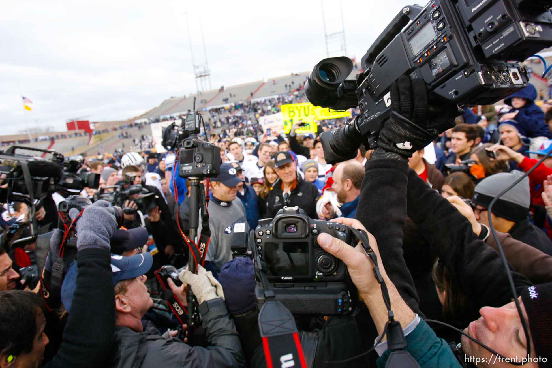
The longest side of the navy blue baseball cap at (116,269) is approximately 25.3 centimeters.
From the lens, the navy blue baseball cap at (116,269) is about 94.0 centimeters away.
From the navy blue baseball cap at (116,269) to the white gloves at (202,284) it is 22.9 centimeters.
